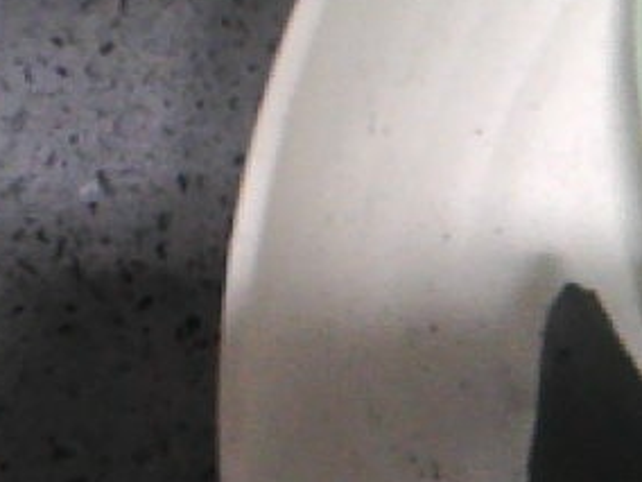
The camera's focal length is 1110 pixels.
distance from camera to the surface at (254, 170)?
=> About 0.113 m
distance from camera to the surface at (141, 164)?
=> About 0.138 m
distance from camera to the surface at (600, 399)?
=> About 0.107 m
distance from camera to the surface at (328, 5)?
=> About 0.111 m
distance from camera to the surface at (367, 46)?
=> About 0.121 m
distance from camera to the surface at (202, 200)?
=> About 0.139 m
